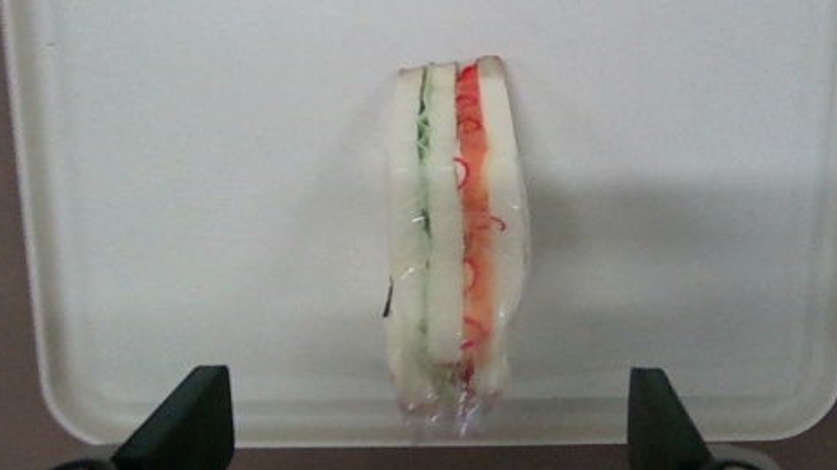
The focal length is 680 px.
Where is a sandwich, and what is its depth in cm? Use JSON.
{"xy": [450, 240], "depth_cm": 24.0}
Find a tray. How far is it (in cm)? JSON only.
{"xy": [188, 84], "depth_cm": 29.7}
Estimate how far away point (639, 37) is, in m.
0.299
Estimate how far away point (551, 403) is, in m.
0.325
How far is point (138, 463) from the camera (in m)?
0.112
